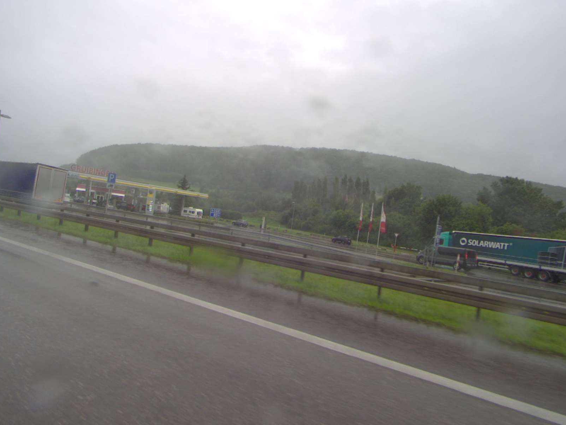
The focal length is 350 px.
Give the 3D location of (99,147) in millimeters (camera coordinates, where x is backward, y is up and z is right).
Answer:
(-20641, 3693, -10940)

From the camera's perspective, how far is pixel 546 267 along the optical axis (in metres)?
33.9

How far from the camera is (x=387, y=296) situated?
9.61m

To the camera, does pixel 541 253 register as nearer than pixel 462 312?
No

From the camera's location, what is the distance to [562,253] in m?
33.1

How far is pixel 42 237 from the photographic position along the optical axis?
29705mm

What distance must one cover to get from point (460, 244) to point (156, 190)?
53.7 m

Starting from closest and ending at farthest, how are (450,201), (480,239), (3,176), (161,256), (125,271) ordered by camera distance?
(125,271)
(161,256)
(3,176)
(480,239)
(450,201)

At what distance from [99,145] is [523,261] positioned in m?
39.3

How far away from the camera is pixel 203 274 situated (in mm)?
9982

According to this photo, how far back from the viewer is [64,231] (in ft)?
44.2

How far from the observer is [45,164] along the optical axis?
29.8 metres

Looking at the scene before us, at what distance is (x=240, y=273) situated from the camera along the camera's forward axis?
918 centimetres

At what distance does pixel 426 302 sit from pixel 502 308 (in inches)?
121

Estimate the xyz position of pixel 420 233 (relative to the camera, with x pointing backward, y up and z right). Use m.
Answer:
(-80.43, -4.79, 31.38)

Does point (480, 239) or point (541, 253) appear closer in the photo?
point (541, 253)

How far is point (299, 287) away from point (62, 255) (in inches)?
232

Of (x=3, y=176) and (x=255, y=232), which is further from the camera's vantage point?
(x=3, y=176)

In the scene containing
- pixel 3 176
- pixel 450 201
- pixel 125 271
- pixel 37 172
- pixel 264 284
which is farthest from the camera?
pixel 450 201

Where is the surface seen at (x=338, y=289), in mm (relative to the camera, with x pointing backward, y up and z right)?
(-8364, -1791, 1323)

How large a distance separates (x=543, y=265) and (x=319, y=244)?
23.7 metres

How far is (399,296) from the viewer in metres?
9.67

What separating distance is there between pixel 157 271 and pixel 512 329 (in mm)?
7431
